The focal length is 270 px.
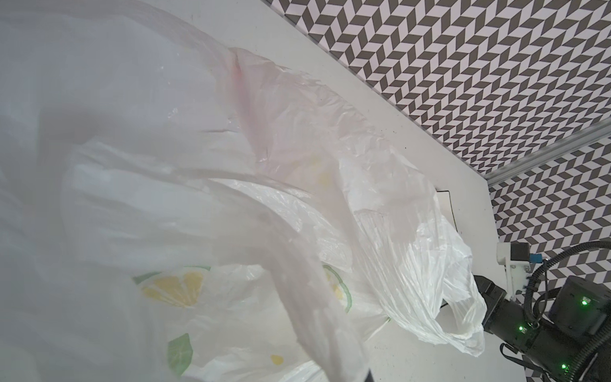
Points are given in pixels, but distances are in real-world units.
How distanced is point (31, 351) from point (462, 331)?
0.353m

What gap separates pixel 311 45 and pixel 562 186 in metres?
0.747

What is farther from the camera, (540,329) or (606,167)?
(606,167)

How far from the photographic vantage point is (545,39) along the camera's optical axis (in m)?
0.488

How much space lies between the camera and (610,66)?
508 mm

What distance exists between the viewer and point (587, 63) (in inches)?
20.10

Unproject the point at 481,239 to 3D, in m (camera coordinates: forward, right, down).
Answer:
(0.657, 0.474, 0.120)

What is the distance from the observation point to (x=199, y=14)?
1.359ft

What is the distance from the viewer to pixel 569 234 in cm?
61.5

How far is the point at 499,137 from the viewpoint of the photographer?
27.05 inches

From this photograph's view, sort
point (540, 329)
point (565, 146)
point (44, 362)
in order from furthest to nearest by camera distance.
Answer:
point (565, 146) → point (540, 329) → point (44, 362)

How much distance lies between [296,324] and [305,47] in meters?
0.522

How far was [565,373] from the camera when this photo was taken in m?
0.264

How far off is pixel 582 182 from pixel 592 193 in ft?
0.118

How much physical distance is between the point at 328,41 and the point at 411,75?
18.9cm

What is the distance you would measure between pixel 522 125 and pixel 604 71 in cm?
17.0

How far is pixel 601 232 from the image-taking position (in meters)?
0.562

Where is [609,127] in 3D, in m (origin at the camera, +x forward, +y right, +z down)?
(0.605, 0.778, -0.159)

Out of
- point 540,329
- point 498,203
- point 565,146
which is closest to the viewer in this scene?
point 540,329

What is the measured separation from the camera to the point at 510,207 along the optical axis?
0.758 meters

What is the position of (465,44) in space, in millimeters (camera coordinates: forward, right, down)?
(517, 317, -269)

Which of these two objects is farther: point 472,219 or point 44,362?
point 472,219
